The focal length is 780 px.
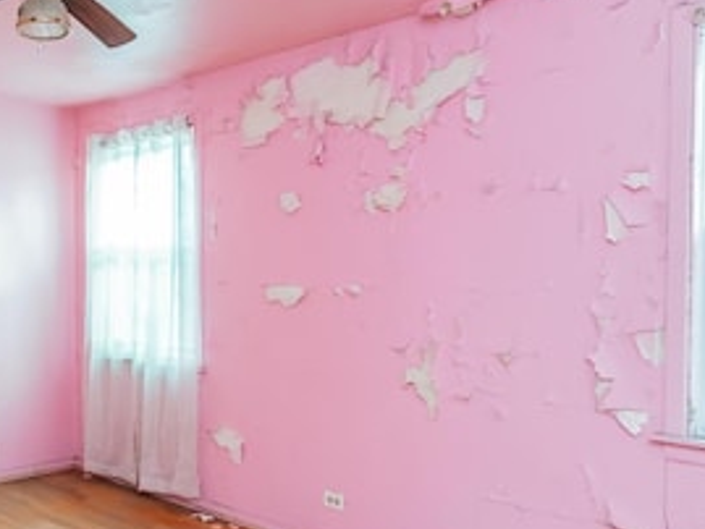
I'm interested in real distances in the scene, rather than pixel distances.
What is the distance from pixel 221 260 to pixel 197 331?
455 millimetres

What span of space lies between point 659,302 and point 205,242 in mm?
2388

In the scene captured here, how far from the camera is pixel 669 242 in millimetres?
3077

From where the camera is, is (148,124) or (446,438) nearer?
(446,438)

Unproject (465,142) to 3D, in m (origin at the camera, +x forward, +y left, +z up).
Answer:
(3.56, -0.44, 0.52)

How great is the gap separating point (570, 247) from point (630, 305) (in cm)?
31

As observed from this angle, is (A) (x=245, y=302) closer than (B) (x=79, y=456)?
Yes

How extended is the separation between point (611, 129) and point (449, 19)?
86cm

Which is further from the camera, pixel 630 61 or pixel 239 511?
pixel 239 511

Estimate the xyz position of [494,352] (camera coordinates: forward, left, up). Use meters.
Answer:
(3.46, -0.55, -0.37)

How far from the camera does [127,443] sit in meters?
4.84

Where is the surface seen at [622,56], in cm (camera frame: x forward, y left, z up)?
(319, -94, 76)

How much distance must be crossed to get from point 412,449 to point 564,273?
3.40ft

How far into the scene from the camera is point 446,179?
3607 mm

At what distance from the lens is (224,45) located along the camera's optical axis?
398 centimetres

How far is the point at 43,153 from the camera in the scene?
16.8ft

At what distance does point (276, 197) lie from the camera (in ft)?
13.7

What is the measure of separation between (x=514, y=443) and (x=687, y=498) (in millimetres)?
625

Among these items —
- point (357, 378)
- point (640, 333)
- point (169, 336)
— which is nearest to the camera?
point (640, 333)

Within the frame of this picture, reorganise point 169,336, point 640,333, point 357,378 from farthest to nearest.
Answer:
point 169,336 > point 357,378 > point 640,333

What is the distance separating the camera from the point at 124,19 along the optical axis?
339cm

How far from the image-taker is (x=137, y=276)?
4786mm

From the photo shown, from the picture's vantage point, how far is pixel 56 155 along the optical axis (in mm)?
5213
